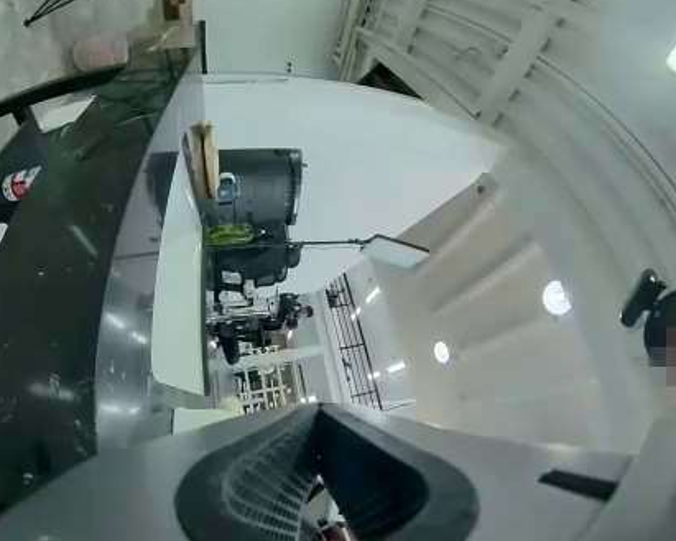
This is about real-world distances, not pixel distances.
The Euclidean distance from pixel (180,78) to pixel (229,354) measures 229.8 cm.
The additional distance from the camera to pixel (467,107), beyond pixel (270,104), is 89.7 cm.
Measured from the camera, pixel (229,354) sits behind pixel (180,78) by 182.8 cm.
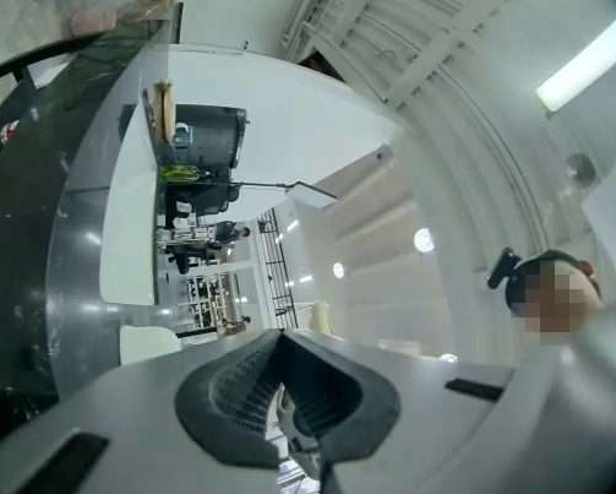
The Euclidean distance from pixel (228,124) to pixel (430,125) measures 210.7 cm.
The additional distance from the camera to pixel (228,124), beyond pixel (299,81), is 22.3 cm.
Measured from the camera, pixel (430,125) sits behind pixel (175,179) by 110.2 cm.
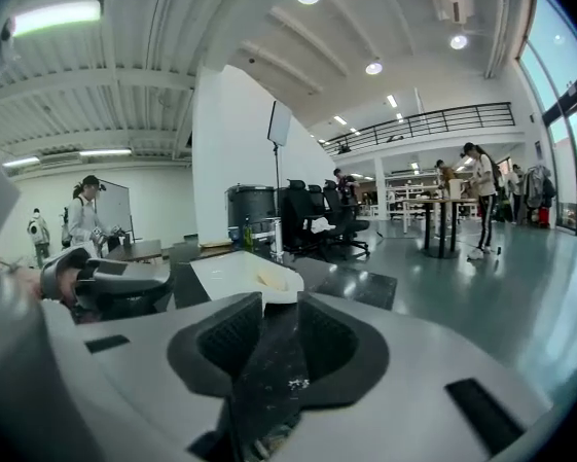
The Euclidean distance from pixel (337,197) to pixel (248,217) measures 159.0 cm.
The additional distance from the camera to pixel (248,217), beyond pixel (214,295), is 146.4 cm.
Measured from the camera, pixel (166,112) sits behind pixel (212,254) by 125.4 cm.
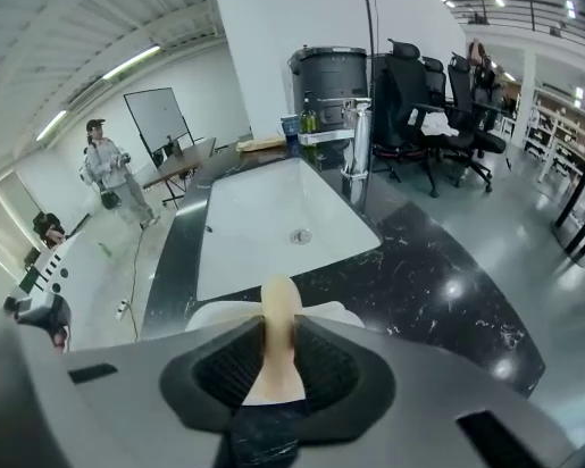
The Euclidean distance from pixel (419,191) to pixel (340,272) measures 148.5 cm.
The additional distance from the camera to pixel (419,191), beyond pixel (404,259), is 102.1 cm.
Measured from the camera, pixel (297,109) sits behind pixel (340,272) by 99.6 cm.
